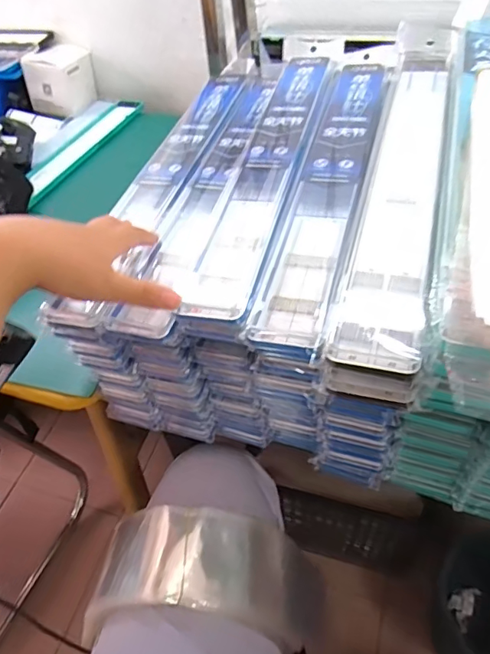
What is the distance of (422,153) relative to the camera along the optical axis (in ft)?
1.42

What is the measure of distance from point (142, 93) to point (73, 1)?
0.19m

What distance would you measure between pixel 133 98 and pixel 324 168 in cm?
66.7

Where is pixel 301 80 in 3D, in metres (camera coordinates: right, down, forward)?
(0.066, -0.291, 0.574)

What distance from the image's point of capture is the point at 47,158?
0.83 meters

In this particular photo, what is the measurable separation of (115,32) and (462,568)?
1213mm

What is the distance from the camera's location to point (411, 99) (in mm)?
508

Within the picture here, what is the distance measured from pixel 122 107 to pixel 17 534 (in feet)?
3.47

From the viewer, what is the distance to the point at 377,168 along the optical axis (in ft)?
1.43

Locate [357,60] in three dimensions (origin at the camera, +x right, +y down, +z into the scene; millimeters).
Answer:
(141, -332, 605)

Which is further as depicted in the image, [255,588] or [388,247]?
[255,588]

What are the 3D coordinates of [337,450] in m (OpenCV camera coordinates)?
(0.081, 0.109, 0.428)

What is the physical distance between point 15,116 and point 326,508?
93.9cm

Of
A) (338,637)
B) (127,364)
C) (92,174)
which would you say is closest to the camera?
(127,364)

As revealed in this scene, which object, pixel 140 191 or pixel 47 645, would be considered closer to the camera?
pixel 140 191

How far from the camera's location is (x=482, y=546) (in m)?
0.92

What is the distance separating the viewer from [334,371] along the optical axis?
1.028 ft

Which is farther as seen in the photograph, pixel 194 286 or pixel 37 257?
pixel 194 286

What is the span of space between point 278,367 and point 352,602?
0.80 meters

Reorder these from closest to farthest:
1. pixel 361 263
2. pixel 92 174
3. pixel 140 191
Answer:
1. pixel 361 263
2. pixel 140 191
3. pixel 92 174

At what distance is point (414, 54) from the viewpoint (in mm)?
554

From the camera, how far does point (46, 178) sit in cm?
79.9

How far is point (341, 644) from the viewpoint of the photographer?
92.2 centimetres
